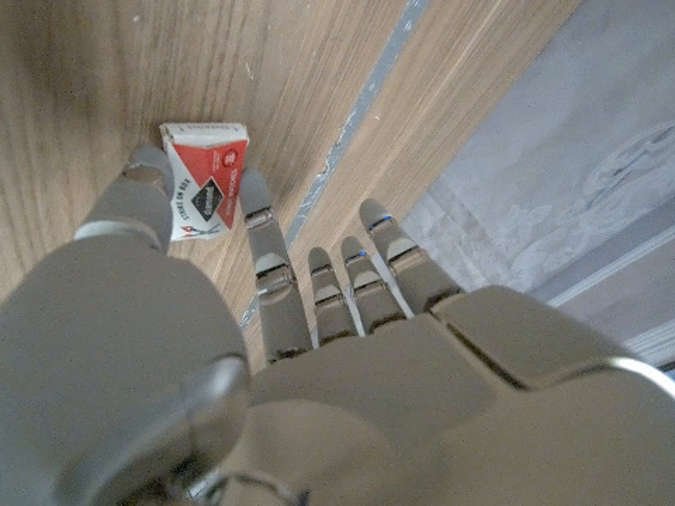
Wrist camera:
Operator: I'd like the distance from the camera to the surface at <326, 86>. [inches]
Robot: Depth: 8in.
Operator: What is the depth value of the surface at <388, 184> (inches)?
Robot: It's about 15in away.
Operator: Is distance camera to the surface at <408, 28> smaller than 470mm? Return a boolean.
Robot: True
